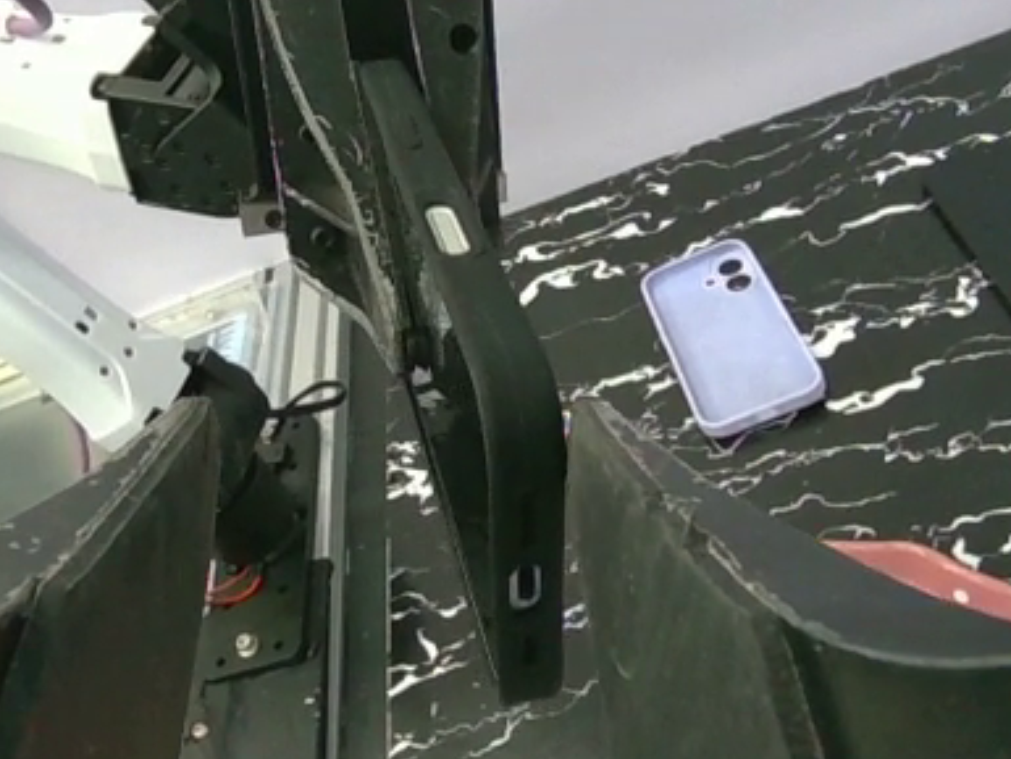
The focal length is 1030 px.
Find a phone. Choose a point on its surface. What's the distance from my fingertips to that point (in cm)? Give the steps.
Where the fingertips would meet: pixel (392, 416), depth ≈ 14.9 cm
Phone: pixel (747, 368), depth ≈ 61.7 cm
Ahead = object depth - fingertip depth = 61.7 - 14.9 = 46.8 cm
Right of the fingertips ≈ 20.8 cm
Down from the fingertips ≈ 3.3 cm
Total distance = √(ahead² + right² + down²) = √(46.8² + 20.8² + 3.3²) = 51.3 cm
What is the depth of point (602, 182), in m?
0.825
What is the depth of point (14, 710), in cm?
7.1
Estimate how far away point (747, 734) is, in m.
0.071
